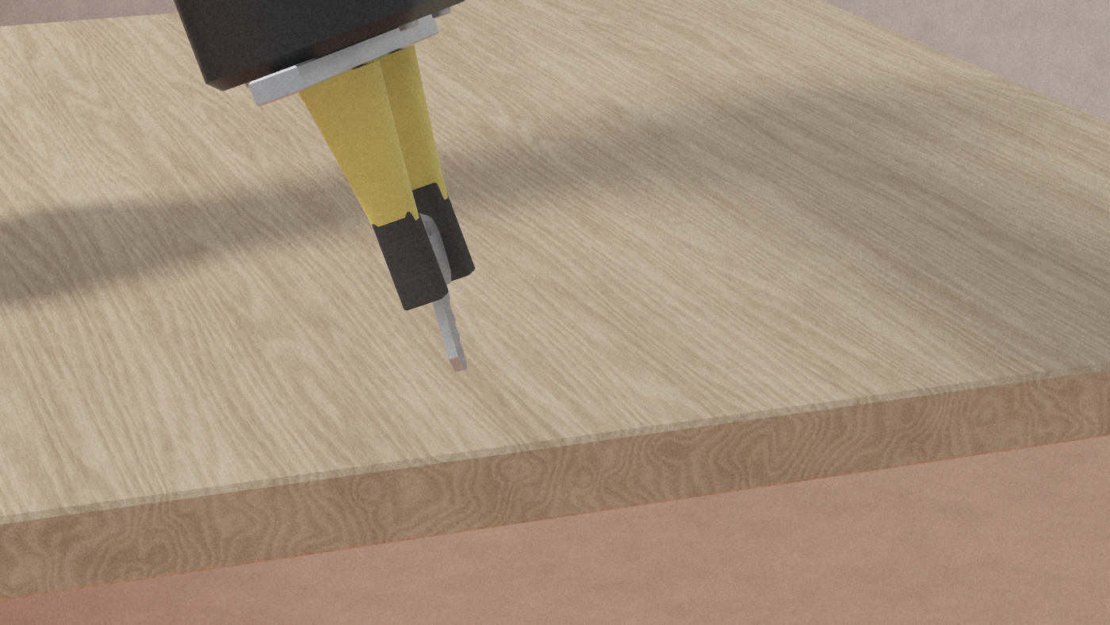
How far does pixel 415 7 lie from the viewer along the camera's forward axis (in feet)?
1.945

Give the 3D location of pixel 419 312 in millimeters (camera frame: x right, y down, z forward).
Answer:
(-54, 0, 981)

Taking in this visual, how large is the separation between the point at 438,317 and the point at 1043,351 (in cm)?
36.8

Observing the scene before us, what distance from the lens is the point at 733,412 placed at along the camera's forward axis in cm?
87.3

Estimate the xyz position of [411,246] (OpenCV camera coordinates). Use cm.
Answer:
(-3.6, -1.6, 61.5)

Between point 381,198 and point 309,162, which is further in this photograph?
point 309,162

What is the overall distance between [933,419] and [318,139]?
1.459ft

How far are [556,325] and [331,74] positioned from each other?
387 mm

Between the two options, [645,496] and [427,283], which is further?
[645,496]

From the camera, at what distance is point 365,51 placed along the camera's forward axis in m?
0.618

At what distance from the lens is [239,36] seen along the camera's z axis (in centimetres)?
57.9

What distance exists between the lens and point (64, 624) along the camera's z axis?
2593 mm

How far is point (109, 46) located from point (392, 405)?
63.3 cm

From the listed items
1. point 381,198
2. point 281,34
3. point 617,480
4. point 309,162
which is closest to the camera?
point 281,34

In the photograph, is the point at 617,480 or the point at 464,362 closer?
the point at 464,362

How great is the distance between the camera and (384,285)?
101.4 centimetres

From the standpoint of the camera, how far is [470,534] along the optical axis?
9.204 ft

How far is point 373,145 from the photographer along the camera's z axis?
2.000 feet

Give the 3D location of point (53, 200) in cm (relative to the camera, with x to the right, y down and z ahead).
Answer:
(-22.9, -5.1, 114.0)

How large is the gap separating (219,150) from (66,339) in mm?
284

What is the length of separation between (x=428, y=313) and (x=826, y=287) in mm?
162

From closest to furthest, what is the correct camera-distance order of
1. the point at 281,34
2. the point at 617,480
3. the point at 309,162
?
the point at 281,34 < the point at 617,480 < the point at 309,162

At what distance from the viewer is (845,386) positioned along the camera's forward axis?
897mm
